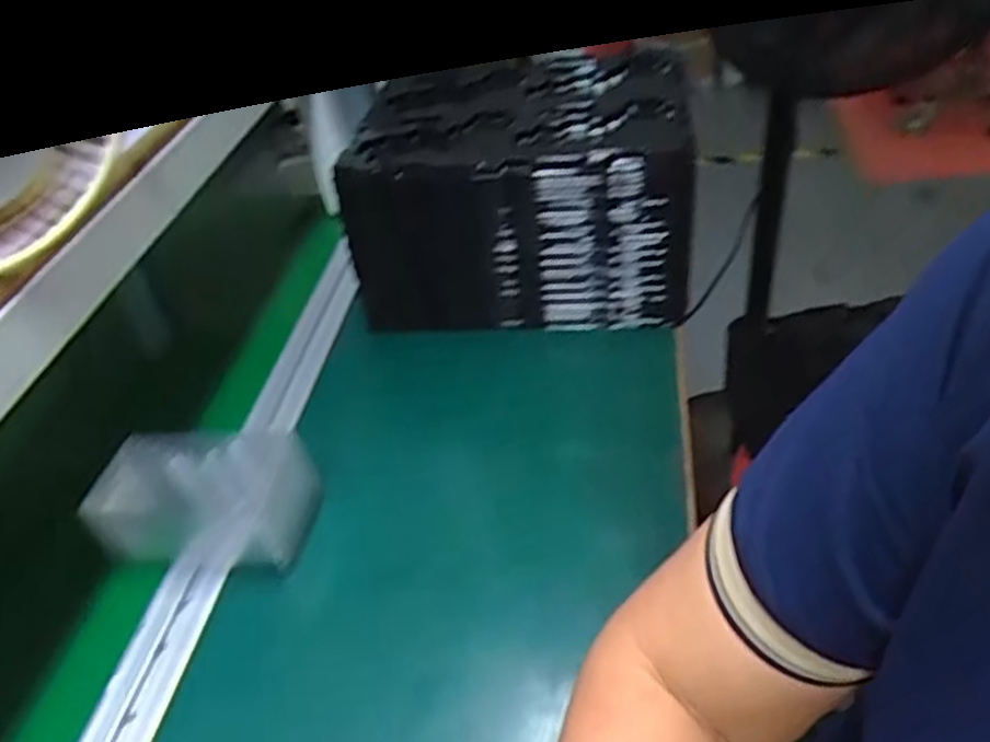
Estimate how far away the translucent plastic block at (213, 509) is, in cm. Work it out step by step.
Endpoints: (89, 490), (320, 506)
Physical span ~ 15.4 cm
Apparent span = sqrt((320 - 89)**2 + (506 - 490)**2) = 232 px
Focal length ~ 790 px
Distance from the camera = focal length * physical span / apparent span = 790 * 15.4 / 232 = 52.4 cm
